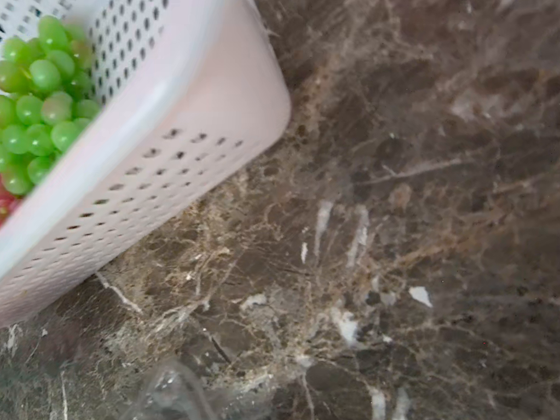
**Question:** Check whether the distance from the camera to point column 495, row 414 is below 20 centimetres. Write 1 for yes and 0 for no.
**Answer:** 1

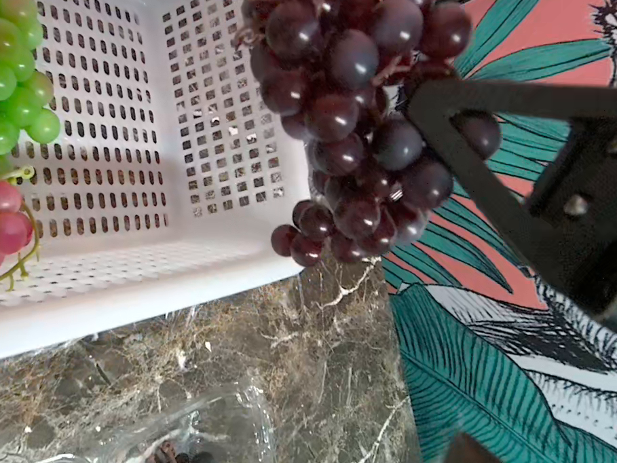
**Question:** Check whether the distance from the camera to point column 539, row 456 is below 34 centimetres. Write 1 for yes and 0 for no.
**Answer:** 0

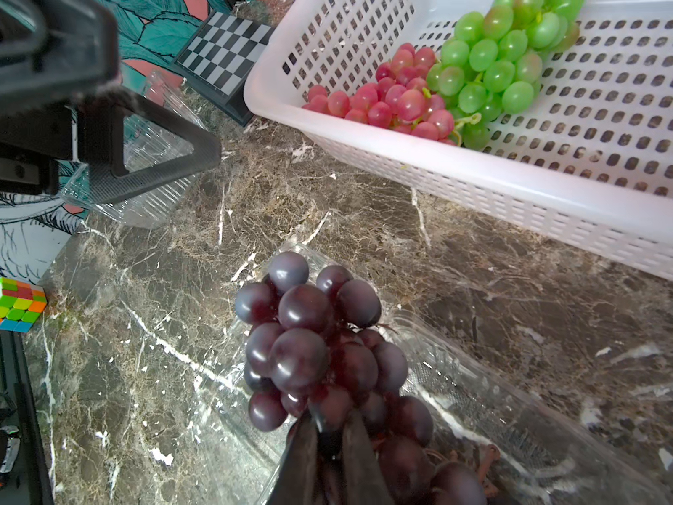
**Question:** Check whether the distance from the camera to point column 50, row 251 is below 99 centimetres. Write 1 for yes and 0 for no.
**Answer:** 1

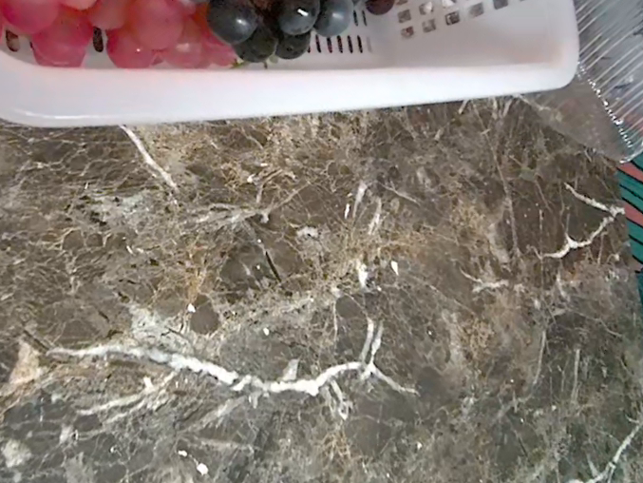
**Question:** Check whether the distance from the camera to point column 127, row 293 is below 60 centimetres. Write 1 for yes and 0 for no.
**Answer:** 1

